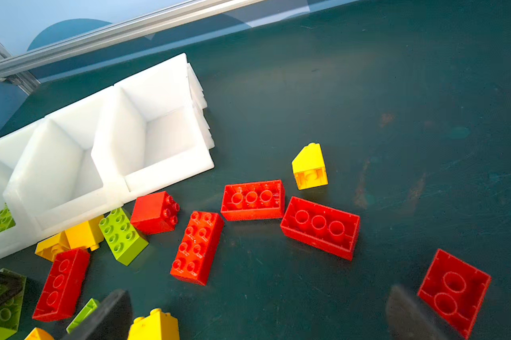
- With left and right reversed by mistake, which of the green brick at column 126, row 244 or the red lego at column 453, row 287 would be picked as 'the one on the left'?
- The red lego.
- To find the red lego at column 453, row 287 in the image after spotting the green brick at column 126, row 244, should I look right or left?
- Right.
- Relative to the red lego at column 453, row 287, does the green brick at column 126, row 244 belong to the background or the foreground of the shot?
- The background.
